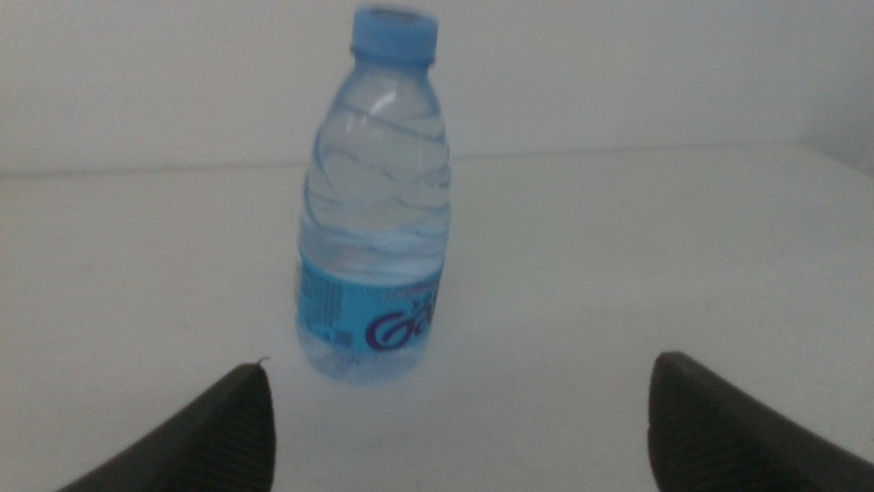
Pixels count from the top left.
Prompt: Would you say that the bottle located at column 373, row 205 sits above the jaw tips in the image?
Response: Yes.

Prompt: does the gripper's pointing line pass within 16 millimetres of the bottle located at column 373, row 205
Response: No.

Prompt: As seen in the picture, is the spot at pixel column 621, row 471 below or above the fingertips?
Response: Below.

